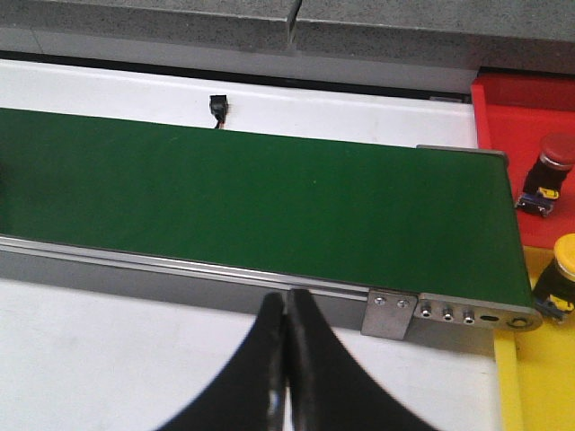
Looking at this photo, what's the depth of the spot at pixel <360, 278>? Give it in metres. About 0.314 m.
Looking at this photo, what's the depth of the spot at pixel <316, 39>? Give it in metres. About 0.510 m.
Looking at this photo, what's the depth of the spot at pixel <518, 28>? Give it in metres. About 0.476 m.
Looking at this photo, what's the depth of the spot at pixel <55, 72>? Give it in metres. About 0.613 m.
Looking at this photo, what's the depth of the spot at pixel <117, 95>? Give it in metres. About 0.574 m.
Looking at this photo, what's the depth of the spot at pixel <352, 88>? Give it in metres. About 0.568 m.
